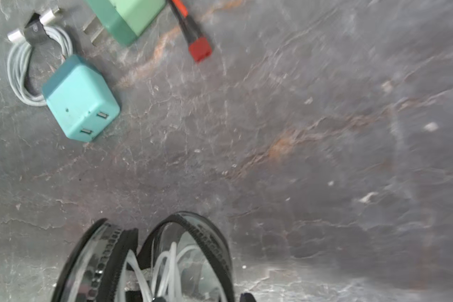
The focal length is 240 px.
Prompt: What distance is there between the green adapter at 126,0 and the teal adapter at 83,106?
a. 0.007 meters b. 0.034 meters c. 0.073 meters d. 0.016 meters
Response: c. 0.073 meters

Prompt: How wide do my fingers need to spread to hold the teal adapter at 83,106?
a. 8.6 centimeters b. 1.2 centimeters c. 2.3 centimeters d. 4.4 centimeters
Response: d. 4.4 centimeters

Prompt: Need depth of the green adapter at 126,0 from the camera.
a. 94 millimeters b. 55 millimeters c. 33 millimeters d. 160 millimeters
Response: d. 160 millimeters

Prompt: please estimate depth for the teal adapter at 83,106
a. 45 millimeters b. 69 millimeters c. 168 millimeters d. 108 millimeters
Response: c. 168 millimeters

